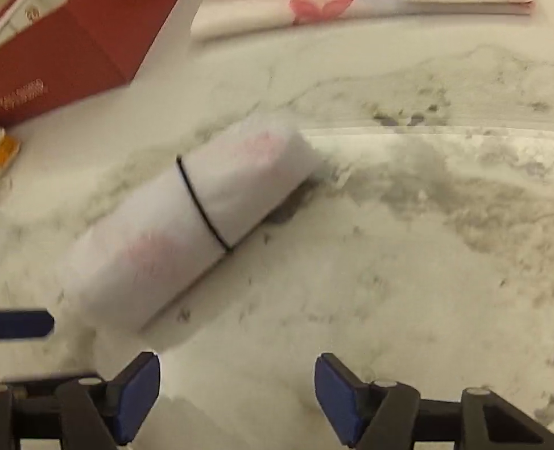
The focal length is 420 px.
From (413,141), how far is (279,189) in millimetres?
81

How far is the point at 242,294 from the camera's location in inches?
8.41

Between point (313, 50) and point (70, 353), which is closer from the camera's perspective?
point (70, 353)

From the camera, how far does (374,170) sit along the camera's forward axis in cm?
22.5

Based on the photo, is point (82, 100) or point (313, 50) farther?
point (82, 100)

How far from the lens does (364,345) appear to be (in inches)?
7.05

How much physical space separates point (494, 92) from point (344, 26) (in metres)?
0.13

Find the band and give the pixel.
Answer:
[202,210]

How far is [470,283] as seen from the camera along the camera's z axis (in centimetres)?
17.6

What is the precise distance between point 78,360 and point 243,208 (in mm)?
139

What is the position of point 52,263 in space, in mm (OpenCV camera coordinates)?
(-165, 26, 283)

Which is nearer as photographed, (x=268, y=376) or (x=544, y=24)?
(x=268, y=376)

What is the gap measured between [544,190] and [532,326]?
71 mm

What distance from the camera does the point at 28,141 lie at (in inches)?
15.85

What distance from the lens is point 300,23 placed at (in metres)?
0.32

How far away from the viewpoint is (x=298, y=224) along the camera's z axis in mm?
224

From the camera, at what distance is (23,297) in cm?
27.8

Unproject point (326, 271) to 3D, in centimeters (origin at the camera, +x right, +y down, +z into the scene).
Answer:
(2.4, 2.2, 20.4)
